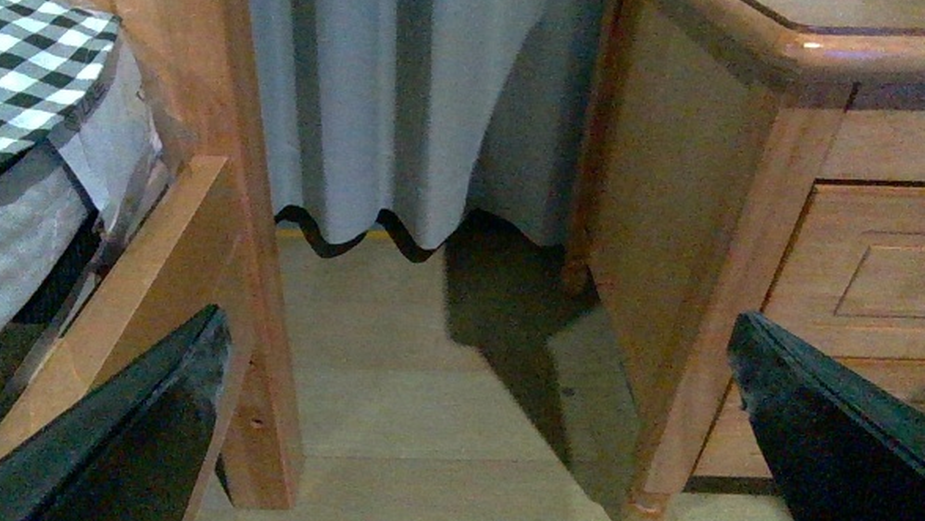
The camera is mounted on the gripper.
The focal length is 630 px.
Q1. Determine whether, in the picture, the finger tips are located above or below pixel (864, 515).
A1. above

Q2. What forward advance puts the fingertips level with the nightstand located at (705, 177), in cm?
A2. approx. 31.4 cm

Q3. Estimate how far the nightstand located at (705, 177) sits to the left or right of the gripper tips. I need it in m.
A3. right by 0.193 m

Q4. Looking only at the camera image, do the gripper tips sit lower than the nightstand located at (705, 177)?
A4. yes

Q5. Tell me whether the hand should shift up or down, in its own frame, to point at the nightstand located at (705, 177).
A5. down

